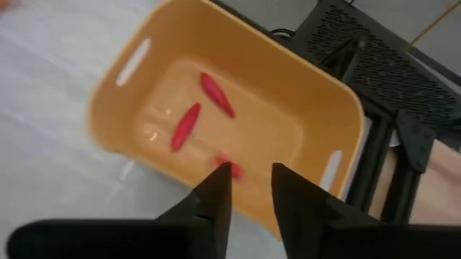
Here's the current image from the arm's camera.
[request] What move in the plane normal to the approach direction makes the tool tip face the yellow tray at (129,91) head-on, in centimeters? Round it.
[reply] Left: 10 cm / up: 2 cm.
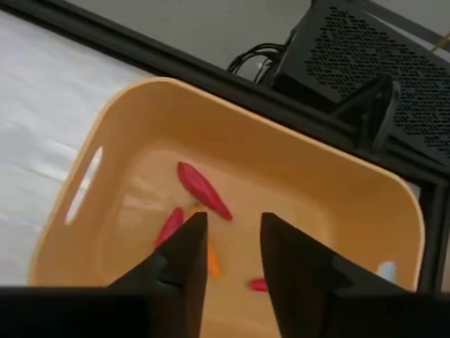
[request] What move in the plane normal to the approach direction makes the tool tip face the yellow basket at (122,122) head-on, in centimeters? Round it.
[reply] Left: 6 cm / up: 2 cm.
